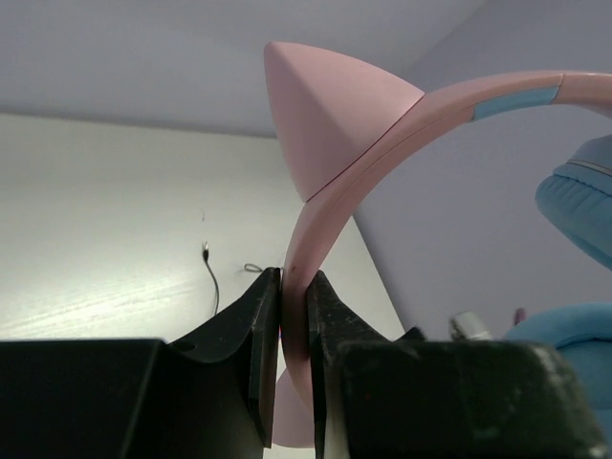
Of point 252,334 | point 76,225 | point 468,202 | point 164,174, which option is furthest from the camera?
point 468,202

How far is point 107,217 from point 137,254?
71mm

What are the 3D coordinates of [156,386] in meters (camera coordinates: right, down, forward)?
(-0.016, 0.016, 0.039)

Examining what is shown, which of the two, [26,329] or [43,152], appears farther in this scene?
[43,152]

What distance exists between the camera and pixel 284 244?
0.794 meters

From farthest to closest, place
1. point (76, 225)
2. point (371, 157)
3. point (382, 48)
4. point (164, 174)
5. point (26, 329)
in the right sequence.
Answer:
point (382, 48), point (164, 174), point (76, 225), point (26, 329), point (371, 157)

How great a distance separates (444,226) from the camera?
0.870 meters

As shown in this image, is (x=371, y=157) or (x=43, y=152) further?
(x=43, y=152)

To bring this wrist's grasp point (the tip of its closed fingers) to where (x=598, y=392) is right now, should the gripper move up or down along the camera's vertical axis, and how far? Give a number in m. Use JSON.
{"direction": "down", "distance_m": 0.044}

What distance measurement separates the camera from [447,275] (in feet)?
2.885

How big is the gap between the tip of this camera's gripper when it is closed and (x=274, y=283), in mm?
24

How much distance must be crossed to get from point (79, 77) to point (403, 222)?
0.721 m

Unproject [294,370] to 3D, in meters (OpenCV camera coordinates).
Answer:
(-0.005, 0.047, 0.130)

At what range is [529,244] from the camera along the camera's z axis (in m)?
0.758

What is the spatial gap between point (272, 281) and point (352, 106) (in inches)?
2.43

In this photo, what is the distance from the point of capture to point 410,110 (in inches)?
4.20

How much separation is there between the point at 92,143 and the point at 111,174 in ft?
0.190

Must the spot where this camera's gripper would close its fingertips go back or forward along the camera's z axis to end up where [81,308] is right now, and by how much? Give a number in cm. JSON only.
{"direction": "forward", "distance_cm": 33.8}

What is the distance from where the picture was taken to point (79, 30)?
459 mm

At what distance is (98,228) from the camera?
1.793ft

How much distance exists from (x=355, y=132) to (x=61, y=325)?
0.502 metres

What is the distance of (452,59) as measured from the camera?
0.807 meters

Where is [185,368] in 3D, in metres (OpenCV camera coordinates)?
(-0.014, 0.015, 0.043)

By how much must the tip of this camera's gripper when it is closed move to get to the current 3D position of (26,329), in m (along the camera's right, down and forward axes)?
(-0.329, 0.096, 0.290)

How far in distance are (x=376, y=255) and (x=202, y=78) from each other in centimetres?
60.5

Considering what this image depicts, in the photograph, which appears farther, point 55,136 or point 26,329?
point 55,136

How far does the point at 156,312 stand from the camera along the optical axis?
55.2 cm
